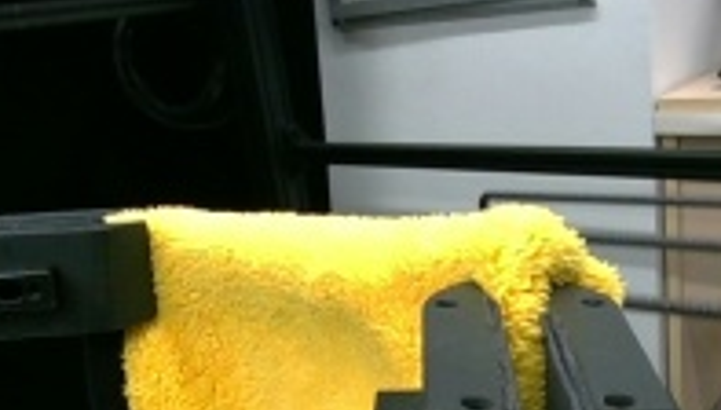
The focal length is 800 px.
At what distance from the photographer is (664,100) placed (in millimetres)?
1431

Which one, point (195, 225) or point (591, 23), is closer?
point (195, 225)

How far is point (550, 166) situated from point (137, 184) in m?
0.83

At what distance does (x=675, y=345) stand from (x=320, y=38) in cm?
104.7

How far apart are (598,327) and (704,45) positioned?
66.23 inches

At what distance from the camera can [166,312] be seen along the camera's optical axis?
0.18m

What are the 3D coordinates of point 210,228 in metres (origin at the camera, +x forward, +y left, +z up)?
(0.183, 0.033, -0.006)

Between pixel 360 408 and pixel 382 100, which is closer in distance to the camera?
pixel 360 408

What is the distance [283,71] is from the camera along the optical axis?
1677 millimetres

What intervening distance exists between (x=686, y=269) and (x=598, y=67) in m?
0.43

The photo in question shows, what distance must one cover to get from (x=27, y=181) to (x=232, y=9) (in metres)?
0.50

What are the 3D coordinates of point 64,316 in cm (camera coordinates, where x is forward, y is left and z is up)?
(17.9, 6.4, -2.5)

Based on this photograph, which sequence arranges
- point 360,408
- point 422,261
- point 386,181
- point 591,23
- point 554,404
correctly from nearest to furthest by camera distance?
point 554,404 < point 422,261 < point 360,408 < point 591,23 < point 386,181

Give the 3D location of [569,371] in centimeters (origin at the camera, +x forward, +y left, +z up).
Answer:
(8.2, -2.2, -1.8)

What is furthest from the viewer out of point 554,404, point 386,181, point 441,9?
point 386,181

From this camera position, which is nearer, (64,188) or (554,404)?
(554,404)

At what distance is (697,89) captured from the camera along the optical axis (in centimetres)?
146.7

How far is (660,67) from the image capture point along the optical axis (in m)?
1.44

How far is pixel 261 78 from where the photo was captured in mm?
1647

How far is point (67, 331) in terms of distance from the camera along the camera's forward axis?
0.18 metres

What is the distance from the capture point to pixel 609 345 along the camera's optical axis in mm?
84

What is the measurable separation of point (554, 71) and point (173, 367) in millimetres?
1443

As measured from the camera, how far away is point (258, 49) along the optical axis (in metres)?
1.63
